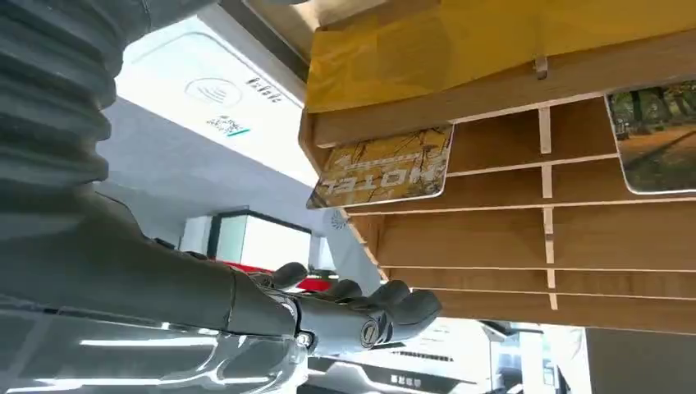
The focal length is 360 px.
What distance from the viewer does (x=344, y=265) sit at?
1348 millimetres

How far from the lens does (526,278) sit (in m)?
0.209

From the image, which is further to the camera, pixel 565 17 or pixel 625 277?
pixel 625 277

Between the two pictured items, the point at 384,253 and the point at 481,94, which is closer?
the point at 481,94

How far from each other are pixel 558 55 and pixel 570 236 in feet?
0.344

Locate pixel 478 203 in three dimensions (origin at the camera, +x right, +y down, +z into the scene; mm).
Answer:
(61, 2, 166)

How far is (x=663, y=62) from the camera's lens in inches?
4.17

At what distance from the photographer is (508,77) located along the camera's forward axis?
0.128 metres

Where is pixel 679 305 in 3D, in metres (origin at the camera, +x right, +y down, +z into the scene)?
(0.185, 0.059, 0.197)

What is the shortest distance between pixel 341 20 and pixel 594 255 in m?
0.176

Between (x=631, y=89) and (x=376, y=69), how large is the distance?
0.094m

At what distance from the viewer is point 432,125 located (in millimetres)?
139

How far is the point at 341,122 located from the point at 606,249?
0.483 ft

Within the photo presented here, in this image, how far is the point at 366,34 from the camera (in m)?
0.169

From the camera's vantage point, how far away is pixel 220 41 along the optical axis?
15.7 centimetres

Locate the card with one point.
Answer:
(384,168)

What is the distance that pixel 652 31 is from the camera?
0.109 m

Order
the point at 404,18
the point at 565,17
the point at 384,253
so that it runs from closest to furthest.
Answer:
1. the point at 565,17
2. the point at 404,18
3. the point at 384,253
